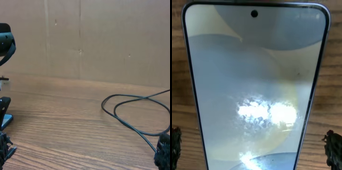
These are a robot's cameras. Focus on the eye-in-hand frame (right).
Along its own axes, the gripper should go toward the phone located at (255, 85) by 0cm right and 3cm up.
